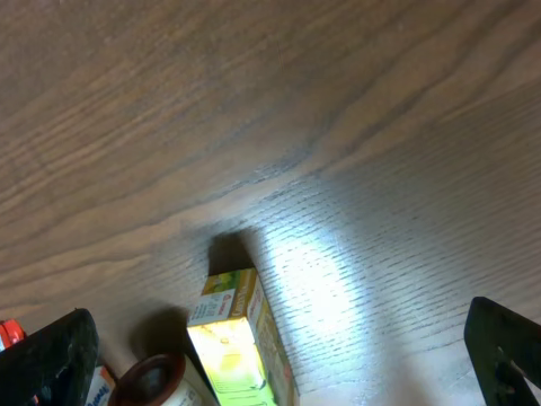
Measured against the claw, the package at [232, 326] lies left.
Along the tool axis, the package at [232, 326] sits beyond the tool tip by 94 millimeters.
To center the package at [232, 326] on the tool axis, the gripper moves 24 millimeters left and 85 millimeters down.
